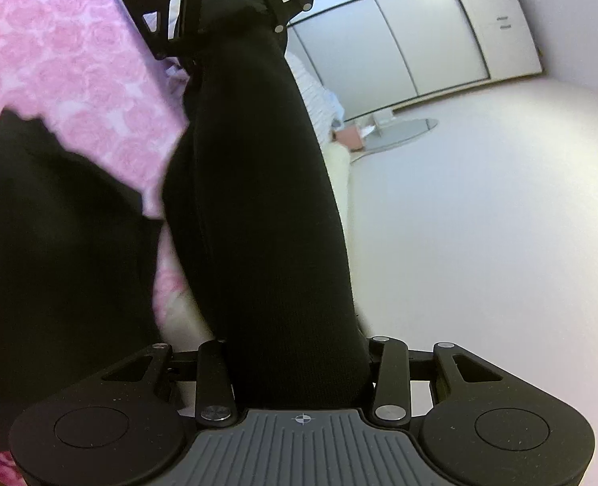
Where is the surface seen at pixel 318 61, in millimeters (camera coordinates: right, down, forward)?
(136, -1243, 1735)

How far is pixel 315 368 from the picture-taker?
78mm

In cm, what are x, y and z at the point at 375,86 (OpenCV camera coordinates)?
(51.9, -107.3, 176.1)

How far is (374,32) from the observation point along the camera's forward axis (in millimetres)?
1543

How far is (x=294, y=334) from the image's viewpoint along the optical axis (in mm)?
81

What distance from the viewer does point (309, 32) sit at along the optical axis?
1627mm

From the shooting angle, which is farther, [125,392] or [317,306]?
[317,306]

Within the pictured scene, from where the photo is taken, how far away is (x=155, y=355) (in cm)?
7.7

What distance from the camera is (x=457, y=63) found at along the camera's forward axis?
1.558 m

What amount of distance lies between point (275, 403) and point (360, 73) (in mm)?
2086

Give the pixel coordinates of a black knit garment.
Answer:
[260,218]

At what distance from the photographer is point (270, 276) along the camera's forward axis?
8.6 cm

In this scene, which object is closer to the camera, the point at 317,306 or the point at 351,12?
the point at 317,306

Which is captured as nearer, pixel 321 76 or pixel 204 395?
pixel 204 395

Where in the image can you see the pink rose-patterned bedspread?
[72,71]

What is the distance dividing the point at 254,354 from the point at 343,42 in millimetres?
2101

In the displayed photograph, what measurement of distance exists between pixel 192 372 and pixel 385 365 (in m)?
0.058

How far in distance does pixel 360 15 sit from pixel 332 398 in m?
2.129

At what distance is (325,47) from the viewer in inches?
65.93
